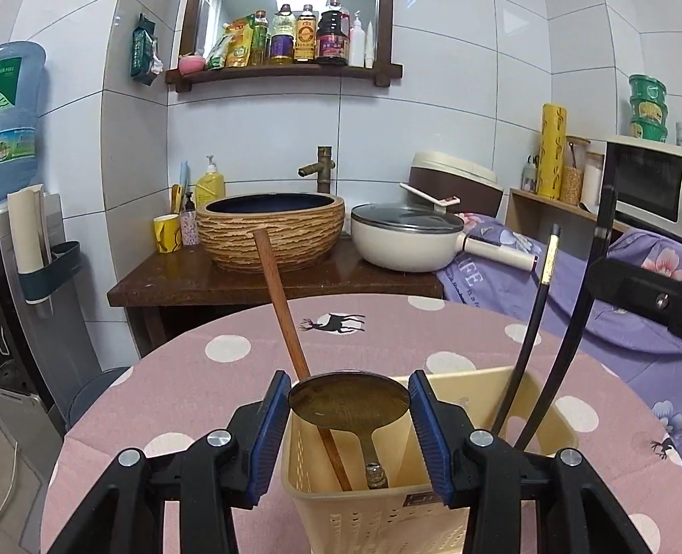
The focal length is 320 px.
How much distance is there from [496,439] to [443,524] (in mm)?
101

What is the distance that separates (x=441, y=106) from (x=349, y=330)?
35.81 inches

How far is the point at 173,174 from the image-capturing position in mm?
944

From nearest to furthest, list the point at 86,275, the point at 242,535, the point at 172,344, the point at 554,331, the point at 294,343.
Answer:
the point at 294,343
the point at 242,535
the point at 172,344
the point at 554,331
the point at 86,275

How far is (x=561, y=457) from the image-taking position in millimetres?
58

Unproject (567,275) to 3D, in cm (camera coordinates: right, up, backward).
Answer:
(56.3, 1.2, -64.2)

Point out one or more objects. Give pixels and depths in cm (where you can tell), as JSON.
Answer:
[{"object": "cream plastic utensil basket", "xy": [385, 524], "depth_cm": 11.4}, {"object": "woven basin", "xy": [272, 232]}, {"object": "brown wooden chopstick", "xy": [279, 304], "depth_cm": 14.9}, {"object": "white pan", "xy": [405, 242], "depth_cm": 67.0}, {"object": "microwave", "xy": [667, 180]}, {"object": "metal spoon", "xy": [349, 399], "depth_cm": 11.2}]

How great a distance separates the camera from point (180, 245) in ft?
2.94

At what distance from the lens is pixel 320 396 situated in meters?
0.11

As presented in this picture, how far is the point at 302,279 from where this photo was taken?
680 millimetres

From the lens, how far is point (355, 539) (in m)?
0.12

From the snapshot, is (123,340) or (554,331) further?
(123,340)

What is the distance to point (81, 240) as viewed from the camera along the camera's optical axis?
1.965ft

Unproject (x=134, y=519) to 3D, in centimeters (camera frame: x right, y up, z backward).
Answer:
(-4.6, -5.1, -4.2)

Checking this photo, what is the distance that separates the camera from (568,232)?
97.3 centimetres

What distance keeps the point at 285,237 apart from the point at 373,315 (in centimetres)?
25.2

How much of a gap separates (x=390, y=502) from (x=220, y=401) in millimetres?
290

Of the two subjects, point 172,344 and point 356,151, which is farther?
point 356,151
